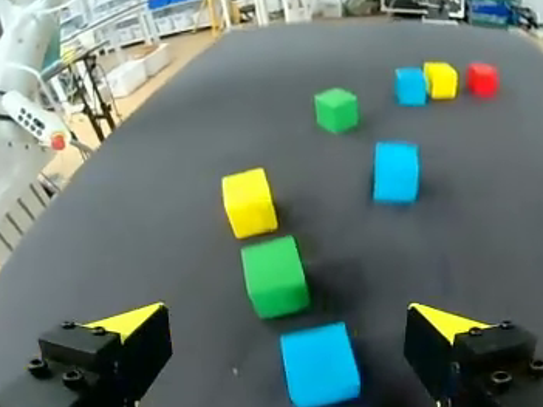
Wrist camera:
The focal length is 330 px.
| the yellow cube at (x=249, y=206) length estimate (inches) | 1.7 |
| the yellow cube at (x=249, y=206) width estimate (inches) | 1.2 |
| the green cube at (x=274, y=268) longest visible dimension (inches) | 1.6 |
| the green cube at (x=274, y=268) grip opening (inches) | 1.1 |
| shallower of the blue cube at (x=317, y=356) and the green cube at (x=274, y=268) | blue cube |
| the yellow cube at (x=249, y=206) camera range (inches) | 8.1 |
